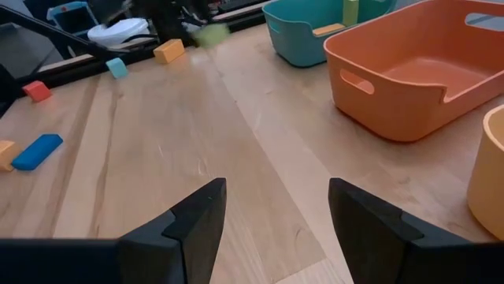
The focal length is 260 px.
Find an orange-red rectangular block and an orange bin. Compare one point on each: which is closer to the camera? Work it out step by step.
Orange-red rectangular block: at (35, 89), depth ≈ 50.6 cm
Orange bin: at (415, 62), depth ≈ 36.6 cm
Depths: 36.6 < 50.6
Closer: orange bin
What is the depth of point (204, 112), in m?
0.38
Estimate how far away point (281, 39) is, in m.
0.42
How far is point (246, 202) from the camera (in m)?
0.25
